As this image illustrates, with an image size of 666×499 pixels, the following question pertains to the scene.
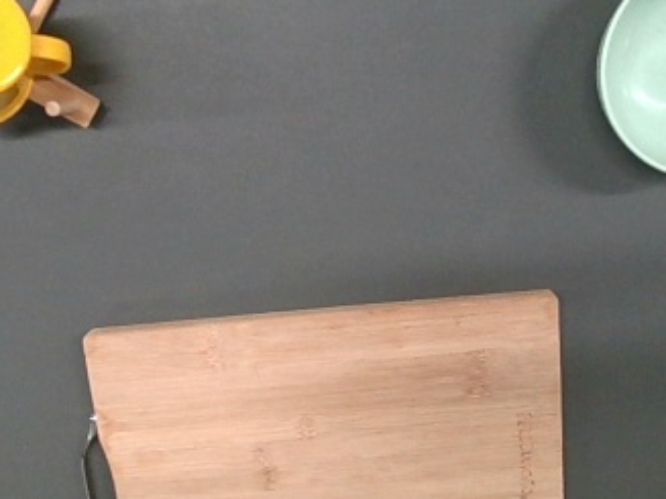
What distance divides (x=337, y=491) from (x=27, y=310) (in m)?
0.258

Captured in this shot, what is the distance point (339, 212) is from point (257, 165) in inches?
2.52

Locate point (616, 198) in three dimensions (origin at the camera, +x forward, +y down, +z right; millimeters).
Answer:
(541, -34, 192)

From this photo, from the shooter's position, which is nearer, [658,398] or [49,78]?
[49,78]

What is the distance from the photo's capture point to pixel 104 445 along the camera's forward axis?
1.858ft

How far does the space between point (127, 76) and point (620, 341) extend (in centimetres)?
38.7

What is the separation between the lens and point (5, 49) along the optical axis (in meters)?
0.429

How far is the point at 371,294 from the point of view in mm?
554

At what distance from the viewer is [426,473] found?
56.9 centimetres

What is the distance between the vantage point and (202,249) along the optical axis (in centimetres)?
54.8

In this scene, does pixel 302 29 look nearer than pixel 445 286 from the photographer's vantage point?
Yes

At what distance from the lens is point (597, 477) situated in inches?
22.94

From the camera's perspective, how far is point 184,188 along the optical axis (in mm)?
539

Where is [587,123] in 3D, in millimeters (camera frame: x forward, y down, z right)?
(531, -84, 169)

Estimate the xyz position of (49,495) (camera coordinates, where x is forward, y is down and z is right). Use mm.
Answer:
(585, 186, -214)

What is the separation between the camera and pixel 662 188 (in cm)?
54.0

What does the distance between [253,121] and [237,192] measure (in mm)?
50

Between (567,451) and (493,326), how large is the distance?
11.6 centimetres

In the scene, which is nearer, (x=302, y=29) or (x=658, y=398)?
(x=302, y=29)

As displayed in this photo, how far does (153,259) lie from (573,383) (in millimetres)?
311

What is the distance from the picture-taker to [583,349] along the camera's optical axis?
0.563m
